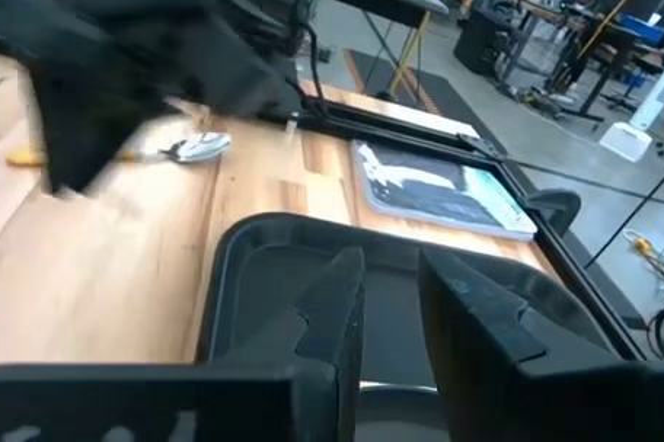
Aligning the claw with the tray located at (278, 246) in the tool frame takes 7.6 centimeters to the left and 14.1 centimeters down.
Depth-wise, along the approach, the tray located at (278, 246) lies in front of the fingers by 27.1 centimeters.
